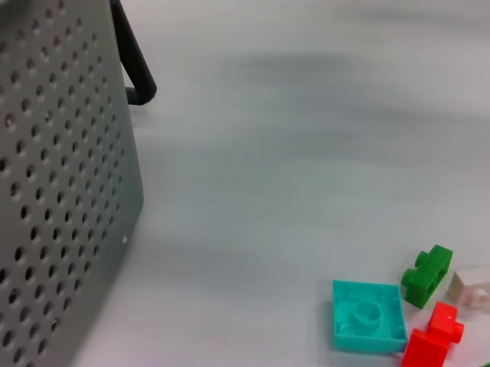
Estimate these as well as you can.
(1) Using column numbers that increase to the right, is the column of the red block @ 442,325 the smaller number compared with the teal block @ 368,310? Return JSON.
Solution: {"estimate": "no"}
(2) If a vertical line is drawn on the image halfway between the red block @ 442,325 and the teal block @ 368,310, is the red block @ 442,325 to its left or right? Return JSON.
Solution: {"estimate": "right"}
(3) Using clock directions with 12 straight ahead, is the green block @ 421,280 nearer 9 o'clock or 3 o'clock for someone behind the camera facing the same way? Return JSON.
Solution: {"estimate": "3 o'clock"}
